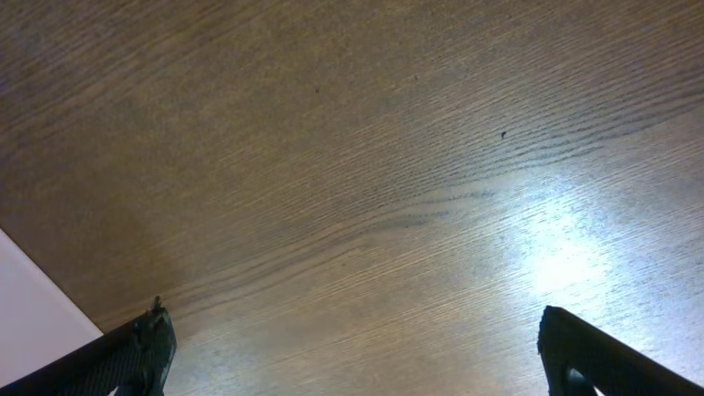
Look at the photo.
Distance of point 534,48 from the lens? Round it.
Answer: Approx. 22 centimeters.
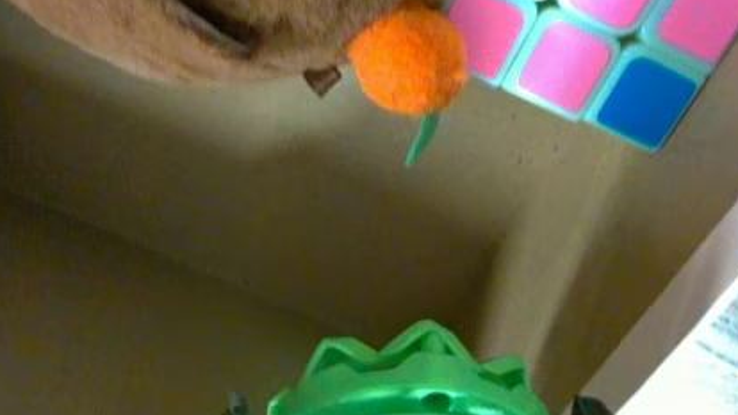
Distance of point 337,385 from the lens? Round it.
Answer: Approx. 8 centimeters.
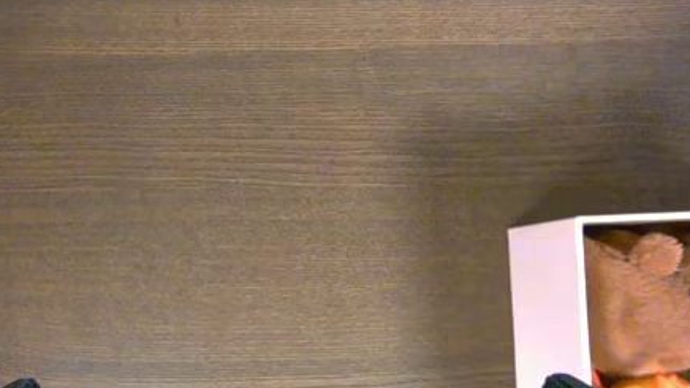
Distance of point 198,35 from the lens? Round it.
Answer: Approx. 40 centimeters.
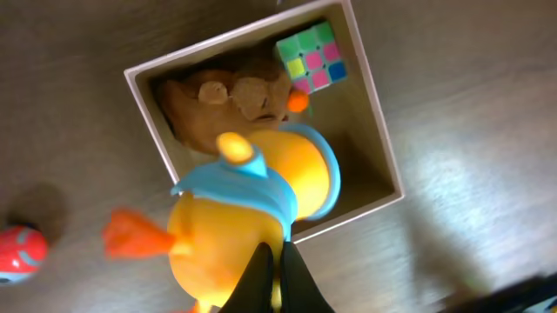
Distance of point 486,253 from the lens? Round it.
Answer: Approx. 41 centimeters.
